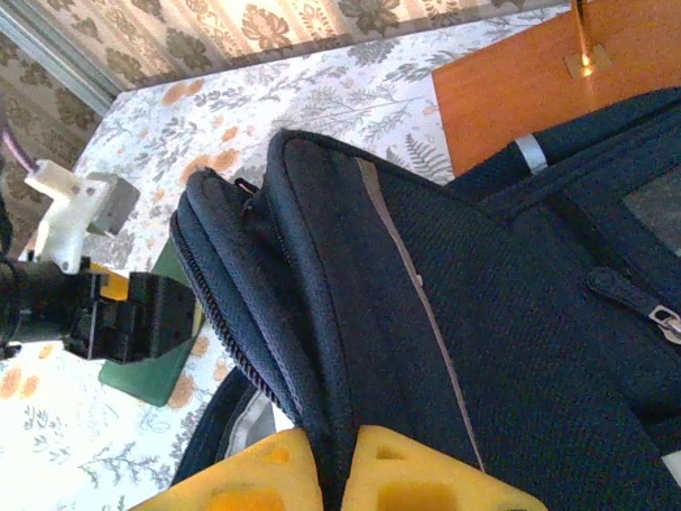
1. Which is at a greater distance from the camera, the point at column 253, row 456 or the point at column 517, row 61?
the point at column 517, row 61
2. i need the depth for the point at column 153, row 338
approximately 34.1 cm
3. Out of the point at column 94, row 343 and the point at column 392, row 283, which is closer in?
the point at column 392, row 283
4. Can you tell how far the point at column 611, row 179 is from the camera?
approximately 26.8 cm
5. Compute the norm of the vector from the point at column 94, row 343 to the point at column 411, row 485.
approximately 29.4 cm
6. What's the camera depth reading for the point at column 411, row 485?
approximately 7.1 cm
